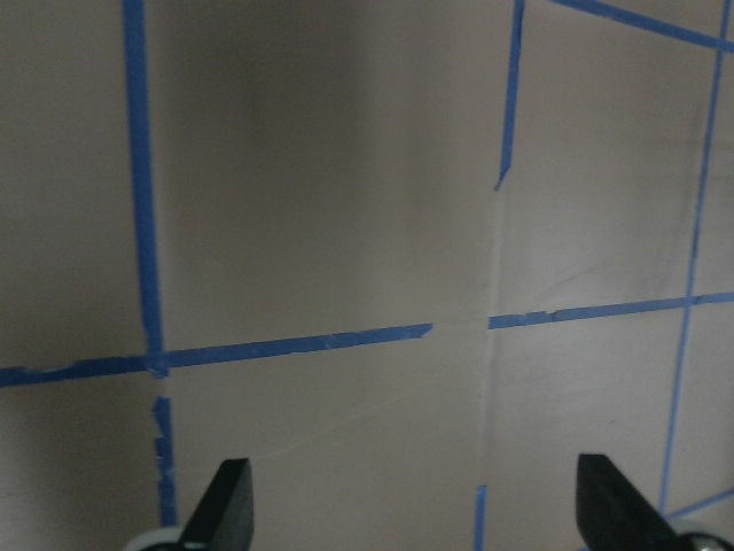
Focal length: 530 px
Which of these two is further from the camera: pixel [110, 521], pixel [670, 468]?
pixel [670, 468]
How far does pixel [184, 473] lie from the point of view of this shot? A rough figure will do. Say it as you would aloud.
thirty-two centimetres
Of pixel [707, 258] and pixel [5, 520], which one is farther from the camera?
pixel [707, 258]
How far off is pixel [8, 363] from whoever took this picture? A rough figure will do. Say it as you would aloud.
twenty-seven centimetres
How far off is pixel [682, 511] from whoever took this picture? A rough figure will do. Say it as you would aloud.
fifty-eight centimetres
